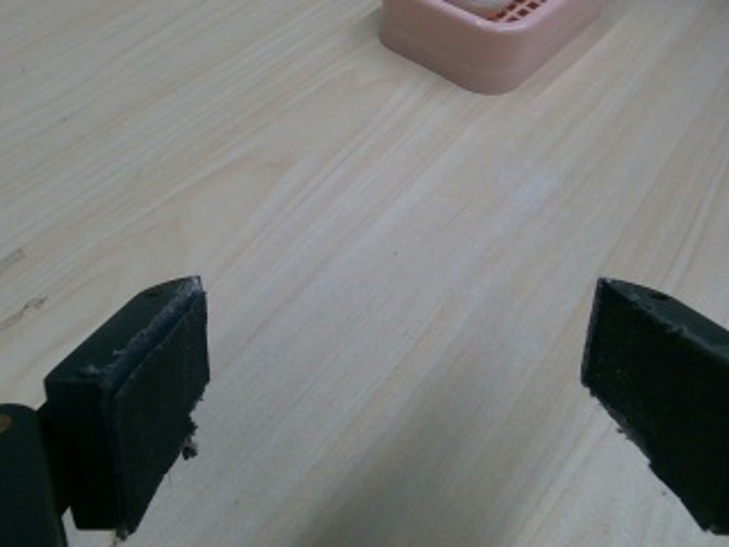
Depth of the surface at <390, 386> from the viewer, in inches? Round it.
7 inches
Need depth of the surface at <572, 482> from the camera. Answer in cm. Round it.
16 centimeters
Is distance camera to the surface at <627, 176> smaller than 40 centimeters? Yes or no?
yes
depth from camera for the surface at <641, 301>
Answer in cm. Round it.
8 centimeters
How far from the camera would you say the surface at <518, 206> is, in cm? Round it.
21 centimeters
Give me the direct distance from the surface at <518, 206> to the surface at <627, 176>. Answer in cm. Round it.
6 centimeters
